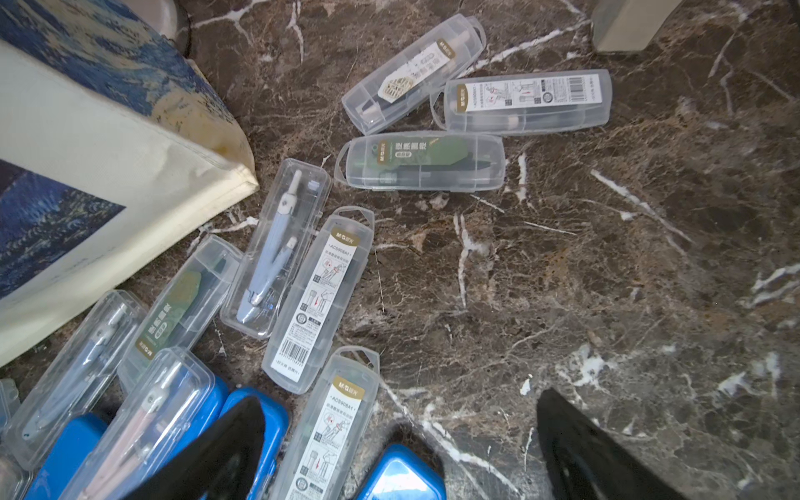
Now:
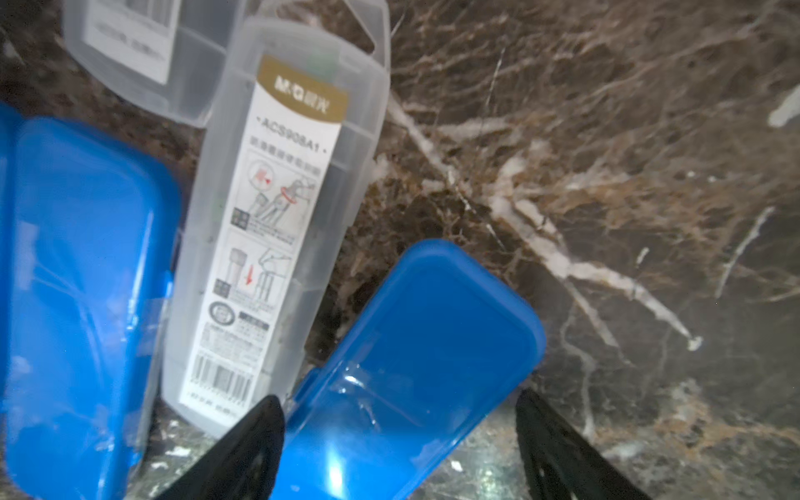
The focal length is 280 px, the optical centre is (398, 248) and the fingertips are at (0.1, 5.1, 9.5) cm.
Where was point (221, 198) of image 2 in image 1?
[311, 426]
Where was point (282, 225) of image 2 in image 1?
[335, 440]
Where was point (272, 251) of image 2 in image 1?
[329, 452]
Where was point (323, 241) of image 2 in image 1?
[350, 447]
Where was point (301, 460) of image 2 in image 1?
out of view
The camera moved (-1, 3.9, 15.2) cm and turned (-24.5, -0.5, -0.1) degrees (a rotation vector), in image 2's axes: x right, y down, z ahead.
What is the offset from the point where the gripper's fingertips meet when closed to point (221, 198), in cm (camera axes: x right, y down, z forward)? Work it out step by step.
Same point in image 1: (311, 426)
Lens distortion: small
With the camera's turn undone = (311, 426) rotated by (24.5, 0.5, 0.1) degrees = (326, 287)
Disparity in x = 326 - 221 = 105 px
Pixels from centre = 326 - 398 = -72 px
Depth = (focal length * move right - pixels from centre * move ahead) / disparity = (280 * (-1) - (-72) * 15.2) / 105 = (-280 - (-1094.4)) / 105 = 814.4 / 105 = 7.8 cm
Right of the camera = (x - centre x) * depth / focal length = (221 - 398) * 7.8 / 280 = -4.9 cm
Down from the camera = (y - centre y) * depth / focal length = (198 - 248) * 7.8 / 280 = -1.4 cm
Offset = (right, down, depth) - fingertips = (-4.9, -1.4, 7.8) - (0.1, 5.1, 9.5) = (-5.0, -6.5, -1.7) cm
If I closed now, would that point be between the fingertips? no
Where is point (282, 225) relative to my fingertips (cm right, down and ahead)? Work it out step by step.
Same point in image 1: (335, 440)
Lens distortion: small, but non-square pixels can throw off triangulation
Depth ~ 7.9 cm
Right of the camera = (x - centre x) * depth / focal length = (282 - 398) * 7.9 / 280 = -3.3 cm
Down from the camera = (y - centre y) * depth / focal length = (225 - 248) * 7.9 / 280 = -0.6 cm
Offset = (right, down, depth) - fingertips = (-3.3, -0.6, 7.9) - (0.1, 5.1, 9.5) = (-3.4, -5.7, -1.6) cm
If I closed now, would that point be between the fingertips? no
